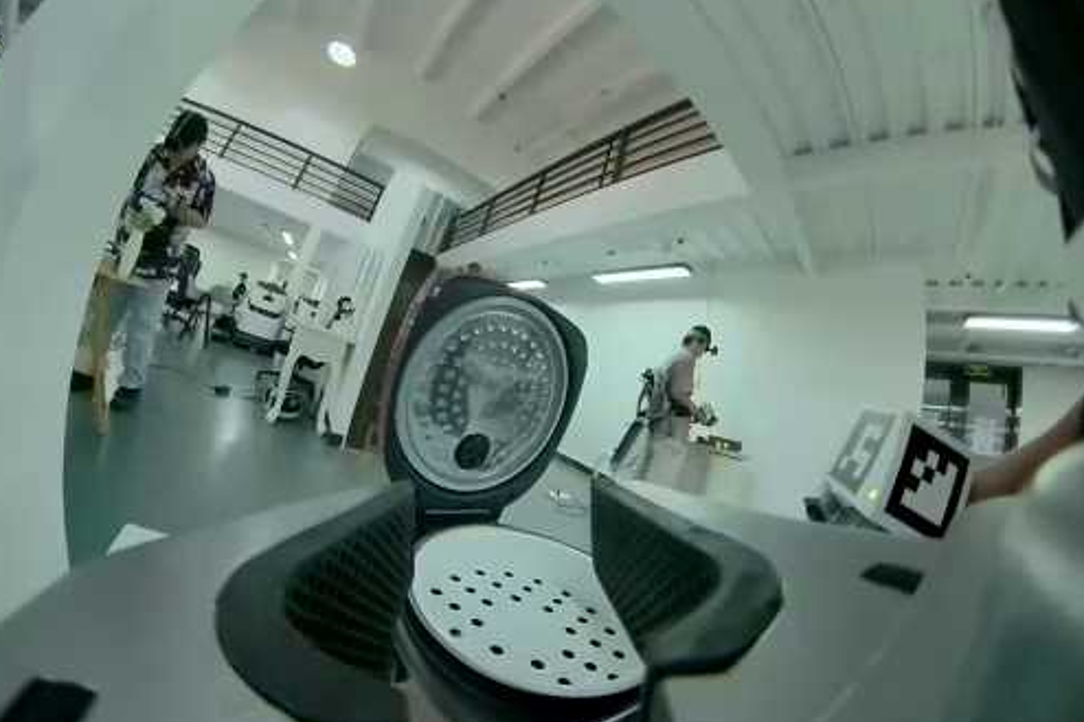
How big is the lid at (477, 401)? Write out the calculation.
Real size ≈ 26.0 cm
Edge pixels: (429, 508), (526, 297)
Size in pixels = sqrt((526 - 429)^2 + (508 - 297)^2) = 232 px
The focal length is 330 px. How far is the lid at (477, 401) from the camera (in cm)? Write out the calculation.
Depth = focal length * real size / size in pixels = 330 * 26.0 / 232 = 37.0 cm
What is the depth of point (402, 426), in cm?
30.5
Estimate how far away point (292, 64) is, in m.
4.81
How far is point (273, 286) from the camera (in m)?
4.52
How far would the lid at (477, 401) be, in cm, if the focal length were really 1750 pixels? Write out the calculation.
Depth = focal length * real size / size in pixels = 1750 * 26.0 / 232 = 196.1 cm
